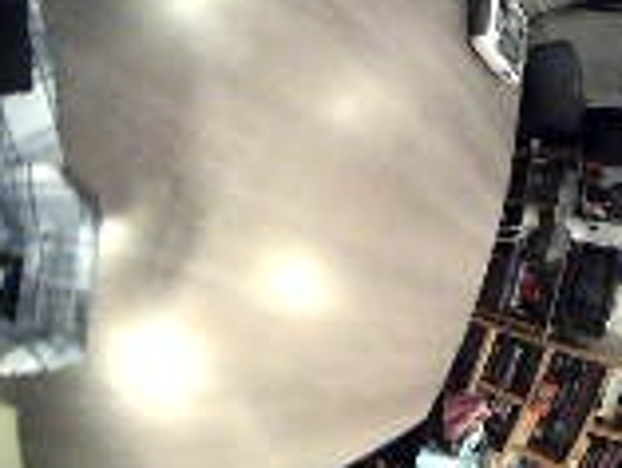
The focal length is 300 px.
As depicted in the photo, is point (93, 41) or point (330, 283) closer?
point (93, 41)

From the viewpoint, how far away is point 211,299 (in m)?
0.239

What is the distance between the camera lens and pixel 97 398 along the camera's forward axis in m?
0.195

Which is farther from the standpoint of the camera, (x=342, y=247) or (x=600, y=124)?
(x=600, y=124)

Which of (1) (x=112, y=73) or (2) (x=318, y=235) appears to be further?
(2) (x=318, y=235)

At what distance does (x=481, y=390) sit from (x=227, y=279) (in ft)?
6.847

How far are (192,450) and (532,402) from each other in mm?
1952

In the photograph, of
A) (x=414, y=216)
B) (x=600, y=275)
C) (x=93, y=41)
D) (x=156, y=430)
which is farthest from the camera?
(x=600, y=275)

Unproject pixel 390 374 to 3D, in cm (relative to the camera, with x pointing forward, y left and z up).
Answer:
(40.8, -11.2, -20.8)

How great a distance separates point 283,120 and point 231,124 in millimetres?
46

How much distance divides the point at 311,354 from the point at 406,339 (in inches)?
6.81

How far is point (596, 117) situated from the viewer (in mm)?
1120

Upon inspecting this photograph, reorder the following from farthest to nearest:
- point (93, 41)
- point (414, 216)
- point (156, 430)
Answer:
1. point (414, 216)
2. point (156, 430)
3. point (93, 41)

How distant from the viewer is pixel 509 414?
1565mm

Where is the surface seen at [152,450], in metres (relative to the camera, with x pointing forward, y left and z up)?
(0.227, 0.150, -0.205)

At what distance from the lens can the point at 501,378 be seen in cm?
159.7

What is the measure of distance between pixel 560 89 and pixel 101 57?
158.9 cm

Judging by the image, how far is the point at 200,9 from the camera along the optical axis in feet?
0.595

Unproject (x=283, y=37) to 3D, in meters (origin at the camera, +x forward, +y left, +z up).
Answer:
(0.224, 0.027, 0.169)

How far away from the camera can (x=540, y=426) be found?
4.482ft

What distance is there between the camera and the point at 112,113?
0.170m

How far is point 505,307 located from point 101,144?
2.093 m

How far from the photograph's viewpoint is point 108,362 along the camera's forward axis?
198mm
